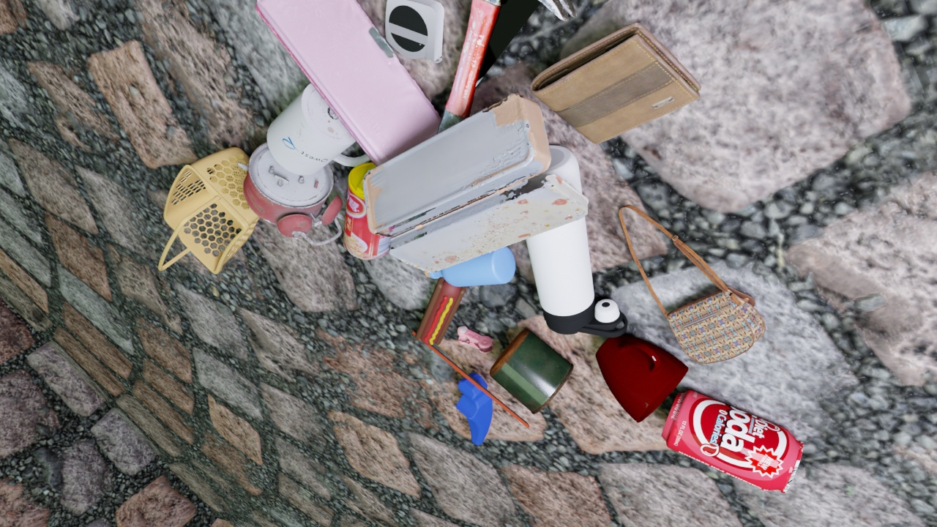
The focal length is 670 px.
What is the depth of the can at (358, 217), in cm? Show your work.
Edge pixels: (354, 167), (372, 259)
Actual span across the line of sight: about 12.3 cm
Span in the image = sqrt((372 - 354)^2 + (259 - 167)^2) = 94 px
Depth = focal length * actual span / span in the image = 670 * 12.3 / 94 = 87.7 cm
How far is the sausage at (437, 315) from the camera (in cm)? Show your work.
Edge pixels: (452, 285), (426, 344)
Actual span across the line of sight: about 9.2 cm
Span in the image = sqrt((452 - 426)^2 + (344 - 285)^2) = 64 px
Depth = focal length * actual span / span in the image = 670 * 9.2 / 64 = 96.3 cm
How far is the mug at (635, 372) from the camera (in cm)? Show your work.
Edge pixels: (606, 339), (665, 398)
Actual span across the line of sight: about 9.7 cm
Span in the image = sqrt((665 - 606)^2 + (398 - 339)^2) = 83 px
Depth = focal length * actual span / span in the image = 670 * 9.7 / 83 = 78.3 cm
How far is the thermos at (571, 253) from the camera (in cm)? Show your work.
Edge pixels: (549, 145), (608, 337)
Actual span across the line of sight: about 22.1 cm
Span in the image = sqrt((608 - 549)^2 + (337 - 145)^2) = 201 px
Depth = focal length * actual span / span in the image = 670 * 22.1 / 201 = 73.7 cm
